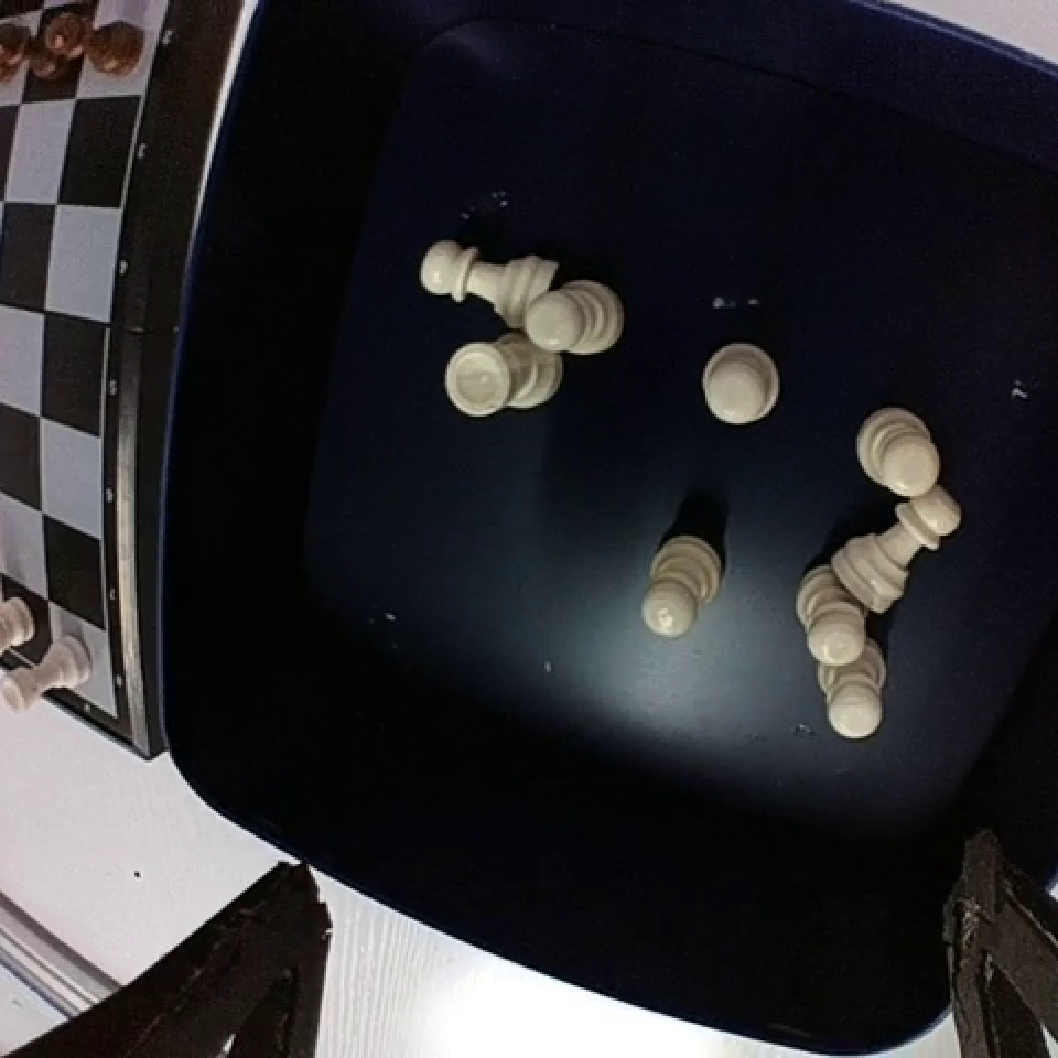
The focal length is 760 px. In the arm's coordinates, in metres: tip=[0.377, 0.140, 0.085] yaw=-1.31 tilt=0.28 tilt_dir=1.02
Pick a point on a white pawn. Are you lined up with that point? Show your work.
White pawn: pixel (684, 578)
Spot straight below the gripper: (703, 660)
Gap right in the image ≈ -0.003 m
Gap up in the image ≈ 0.025 m
Image right, in the arm's axes = (cos(yaw), sin(yaw)) = (cos(-1.31), sin(-1.31)) = (0.258, -0.966)
Image up, in the arm's axes = (-sin(yaw), cos(yaw)) = (0.966, 0.258)
Move = gap right × image right + gap up × image up = -0.003 × (0.258, -0.966) + 0.025 × (0.966, 0.258) = (0.023, 0.009) m
Target = tip + move = (0.377, 0.140) + (0.023, 0.009) = (0.400, 0.149) m
Length of the move = √(0.023² + 0.009²) = 0.025 m
Lined up (within 0.02 m)? 0.025 ≥ 0.02, so no
